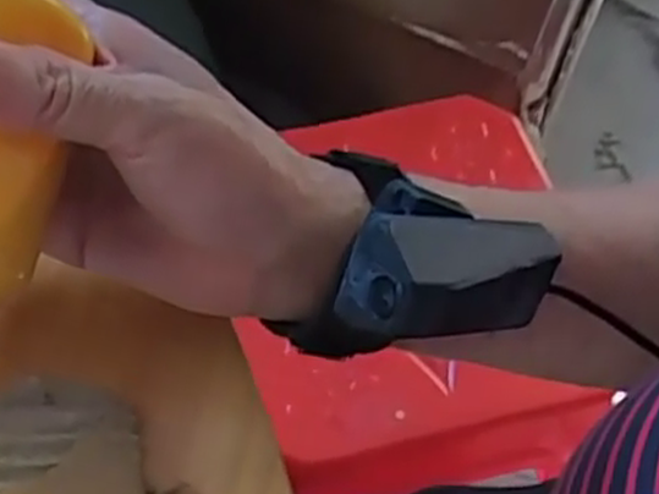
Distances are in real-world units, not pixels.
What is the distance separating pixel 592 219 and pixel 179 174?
160 millimetres

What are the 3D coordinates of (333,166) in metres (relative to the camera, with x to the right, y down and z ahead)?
(0.001, -0.024, 0.300)

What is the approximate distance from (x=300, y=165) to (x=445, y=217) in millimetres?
46

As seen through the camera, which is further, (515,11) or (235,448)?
(515,11)

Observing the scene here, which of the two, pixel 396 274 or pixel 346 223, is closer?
pixel 396 274

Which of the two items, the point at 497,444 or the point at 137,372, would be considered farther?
the point at 497,444

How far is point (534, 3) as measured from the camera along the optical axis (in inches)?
40.83

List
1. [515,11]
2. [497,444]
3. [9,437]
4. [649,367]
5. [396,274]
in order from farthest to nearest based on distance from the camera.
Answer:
[515,11], [497,444], [649,367], [9,437], [396,274]

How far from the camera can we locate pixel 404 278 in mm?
253

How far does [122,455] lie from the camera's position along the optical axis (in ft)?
0.920

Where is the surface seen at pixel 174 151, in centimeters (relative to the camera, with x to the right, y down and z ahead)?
(-4.2, -2.5, 26.0)

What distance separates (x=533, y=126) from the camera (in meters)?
1.069

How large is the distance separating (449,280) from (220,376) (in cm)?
8.6

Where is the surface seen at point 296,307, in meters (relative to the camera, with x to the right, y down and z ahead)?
(-0.011, 0.020, 0.304)

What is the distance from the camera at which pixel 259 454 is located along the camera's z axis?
289mm

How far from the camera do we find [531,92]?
1018 mm

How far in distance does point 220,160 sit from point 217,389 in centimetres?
7.7

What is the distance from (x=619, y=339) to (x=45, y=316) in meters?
0.201

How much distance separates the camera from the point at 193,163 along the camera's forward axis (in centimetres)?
26.3

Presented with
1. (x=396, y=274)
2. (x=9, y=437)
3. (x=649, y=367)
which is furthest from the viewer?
(x=649, y=367)

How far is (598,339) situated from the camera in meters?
0.341

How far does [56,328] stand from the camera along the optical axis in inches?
12.28

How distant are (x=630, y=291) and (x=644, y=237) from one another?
21 mm
